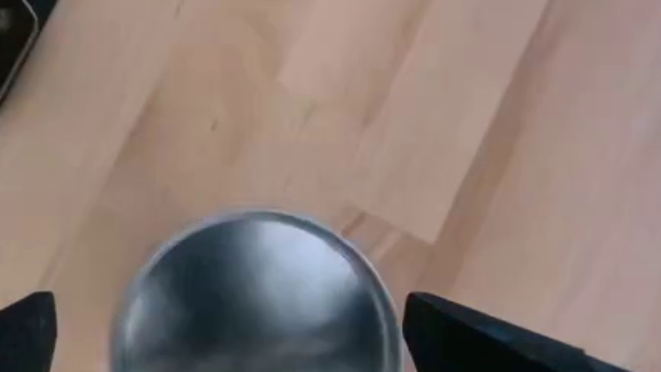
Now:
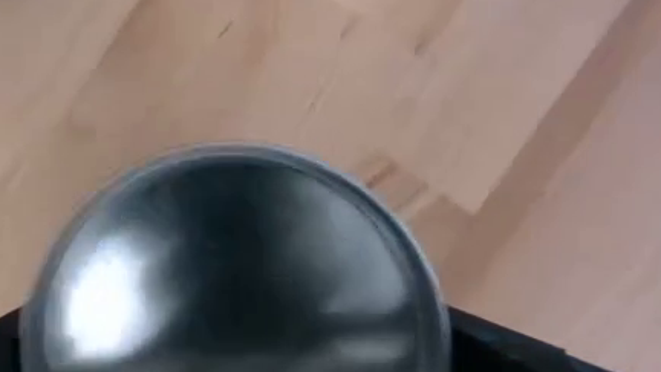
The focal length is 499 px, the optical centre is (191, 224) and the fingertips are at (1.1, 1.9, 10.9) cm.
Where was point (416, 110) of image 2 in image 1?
[372, 169]
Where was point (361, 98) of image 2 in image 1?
[329, 164]
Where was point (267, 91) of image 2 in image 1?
[253, 167]
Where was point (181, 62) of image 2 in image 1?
[182, 154]
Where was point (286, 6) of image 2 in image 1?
[259, 102]
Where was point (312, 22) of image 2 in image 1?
[281, 111]
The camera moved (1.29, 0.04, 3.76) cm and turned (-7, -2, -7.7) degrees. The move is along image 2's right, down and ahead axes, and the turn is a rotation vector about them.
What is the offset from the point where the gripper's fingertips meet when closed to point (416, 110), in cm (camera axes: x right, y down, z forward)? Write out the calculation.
Same point in image 1: (372, 169)
Lens distortion: small
Without the rotation = (372, 169) rotated by (7, 2, 7.7) degrees = (406, 132)
Shift in y = 132 - 110 = 22 px
Pixels from centre = 132 - 224 = -92 px
Depth = (focal length * move down - pixels from centre * move ahead) / shift = (499 * 0.04 - (-92) * 3.76) / 22 = (19.96 - (-345.92)) / 22 = 365.88 / 22 = 16.6 cm
Right of the camera = (x - centre x) * depth / focal length = (416 - 191) * 16.6 / 499 = 7.5 cm
Down from the camera = (y - centre y) * depth / focal length = (110 - 224) * 16.6 / 499 = -3.8 cm
Offset = (right, down, depth) - fingertips = (7.5, -3.8, 16.6) - (1.1, 1.9, 10.9) = (6.4, -5.7, 5.7) cm
Would closing now pinch that exact spot? no
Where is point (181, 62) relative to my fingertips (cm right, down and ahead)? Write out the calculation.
Same point in image 1: (182, 154)
Lens distortion: small
Without the rotation = (182, 154) rotated by (7, 2, 7.7) degrees = (213, 91)
Shift in x = 213 - 181 = 32 px
Pixels from centre = 213 - 191 = 22 px
Depth = (focal length * move right - pixels from centre * move ahead) / shift = (499 * 1.29 - 22 * 3.76) / 32 = (643.71 - 82.72) / 32 = 560.99 / 32 = 17.5 cm
Right of the camera = (x - centre x) * depth / focal length = (181 - 191) * 17.5 / 499 = -0.4 cm
Down from the camera = (y - centre y) * depth / focal length = (62 - 224) * 17.5 / 499 = -5.7 cm
Offset = (right, down, depth) - fingertips = (-0.4, -5.7, 17.5) - (1.1, 1.9, 10.9) = (-1.5, -7.6, 6.6) cm
Would closing now pinch that exact spot? no
